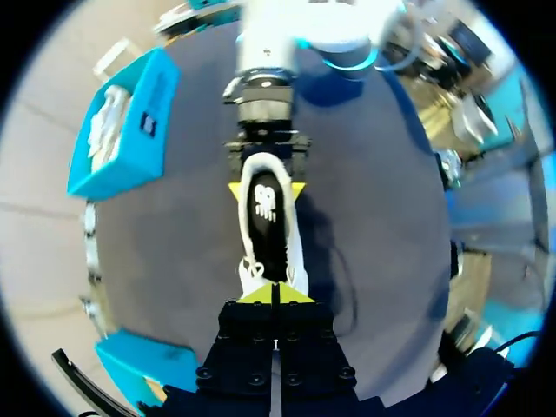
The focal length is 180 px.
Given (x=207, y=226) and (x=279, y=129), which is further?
(x=207, y=226)

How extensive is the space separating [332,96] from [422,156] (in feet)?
0.823

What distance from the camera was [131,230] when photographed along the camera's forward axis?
35.1cm

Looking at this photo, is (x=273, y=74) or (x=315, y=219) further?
(x=315, y=219)

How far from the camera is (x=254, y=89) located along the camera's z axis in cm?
20.5

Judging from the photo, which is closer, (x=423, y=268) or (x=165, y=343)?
(x=423, y=268)

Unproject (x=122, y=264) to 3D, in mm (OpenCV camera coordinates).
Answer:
(-411, 138, 346)

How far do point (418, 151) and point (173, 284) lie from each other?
2.040 feet

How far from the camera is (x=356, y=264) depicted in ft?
1.002

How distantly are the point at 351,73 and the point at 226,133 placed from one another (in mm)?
277

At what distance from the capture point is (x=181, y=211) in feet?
1.123

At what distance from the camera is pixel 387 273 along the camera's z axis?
297mm

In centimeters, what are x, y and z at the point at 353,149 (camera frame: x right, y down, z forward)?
(15.1, -12.4, 32.6)

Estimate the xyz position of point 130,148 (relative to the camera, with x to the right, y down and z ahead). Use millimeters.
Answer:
(-270, -118, 246)

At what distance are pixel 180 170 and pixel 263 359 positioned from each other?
1.276 feet

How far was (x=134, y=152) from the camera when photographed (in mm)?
257

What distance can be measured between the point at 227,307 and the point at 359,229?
28.8 centimetres

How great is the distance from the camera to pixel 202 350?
1.012 ft

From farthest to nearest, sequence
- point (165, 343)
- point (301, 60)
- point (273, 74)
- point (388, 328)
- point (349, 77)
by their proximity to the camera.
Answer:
point (301, 60) → point (165, 343) → point (388, 328) → point (349, 77) → point (273, 74)

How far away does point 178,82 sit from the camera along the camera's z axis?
38.8cm

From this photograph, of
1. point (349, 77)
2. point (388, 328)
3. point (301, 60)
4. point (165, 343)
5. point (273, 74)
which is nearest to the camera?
point (273, 74)

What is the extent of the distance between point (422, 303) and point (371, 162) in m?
0.339

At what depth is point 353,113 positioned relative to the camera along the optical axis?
33.3cm
